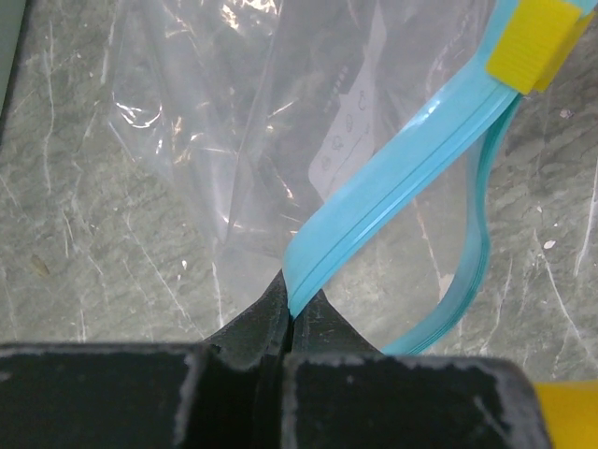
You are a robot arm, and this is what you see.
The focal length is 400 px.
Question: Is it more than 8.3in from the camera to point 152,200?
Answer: Yes

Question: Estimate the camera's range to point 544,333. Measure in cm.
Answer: 30.9cm.

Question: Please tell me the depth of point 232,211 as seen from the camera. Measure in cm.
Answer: Point 232,211 sits about 32.4cm away.

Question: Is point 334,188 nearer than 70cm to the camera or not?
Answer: Yes

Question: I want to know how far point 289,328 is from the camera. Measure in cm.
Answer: Somewhere near 9.1cm.

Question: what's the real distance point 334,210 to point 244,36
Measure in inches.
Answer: Close to 9.5in.

